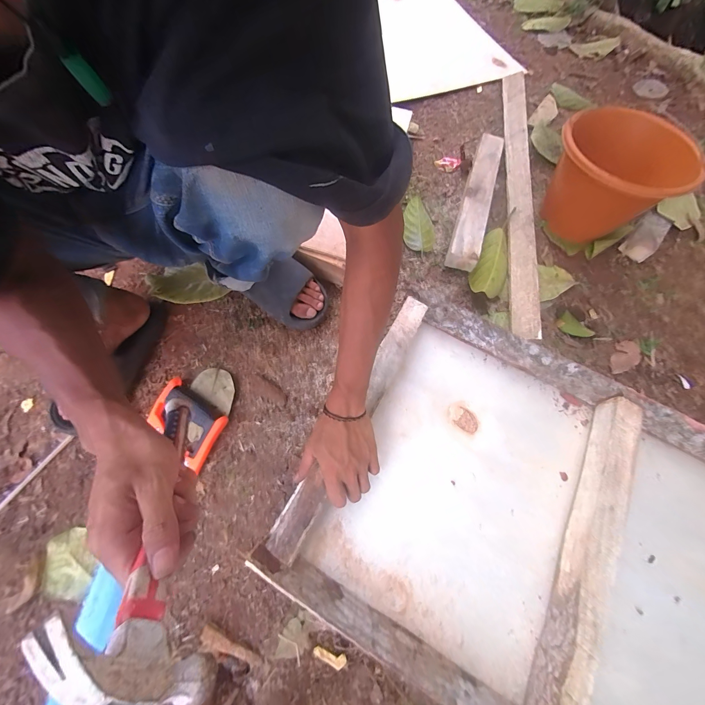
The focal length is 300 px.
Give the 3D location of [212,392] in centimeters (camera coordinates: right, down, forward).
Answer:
(-24.5, 7.0, 53.0)

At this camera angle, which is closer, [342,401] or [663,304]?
[342,401]

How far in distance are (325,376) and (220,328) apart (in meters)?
0.22

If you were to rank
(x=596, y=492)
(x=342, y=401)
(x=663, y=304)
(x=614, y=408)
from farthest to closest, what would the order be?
(x=663, y=304) > (x=614, y=408) > (x=596, y=492) > (x=342, y=401)

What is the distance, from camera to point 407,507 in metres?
0.47

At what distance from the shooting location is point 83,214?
364 mm

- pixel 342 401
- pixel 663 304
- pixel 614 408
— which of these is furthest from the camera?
pixel 663 304

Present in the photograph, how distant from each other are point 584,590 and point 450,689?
0.674ft

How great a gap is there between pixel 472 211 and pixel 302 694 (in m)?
0.86

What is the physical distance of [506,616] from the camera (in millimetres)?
420

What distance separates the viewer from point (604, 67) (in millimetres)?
1013

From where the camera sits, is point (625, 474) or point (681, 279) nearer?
point (625, 474)

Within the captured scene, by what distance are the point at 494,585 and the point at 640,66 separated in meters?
1.62

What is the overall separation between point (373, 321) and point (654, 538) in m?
0.55

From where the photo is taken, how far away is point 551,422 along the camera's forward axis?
52.3 centimetres

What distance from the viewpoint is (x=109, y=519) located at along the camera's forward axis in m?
0.21

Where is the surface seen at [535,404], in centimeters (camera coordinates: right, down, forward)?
(32.3, 9.2, 53.3)

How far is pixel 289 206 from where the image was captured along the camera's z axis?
21.4cm

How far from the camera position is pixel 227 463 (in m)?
0.49

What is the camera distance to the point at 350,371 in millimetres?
381

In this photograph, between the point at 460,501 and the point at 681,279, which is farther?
the point at 681,279

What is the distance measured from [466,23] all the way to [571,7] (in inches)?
19.44

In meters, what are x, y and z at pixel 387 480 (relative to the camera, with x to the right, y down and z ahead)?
(0.056, 0.203, 0.479)
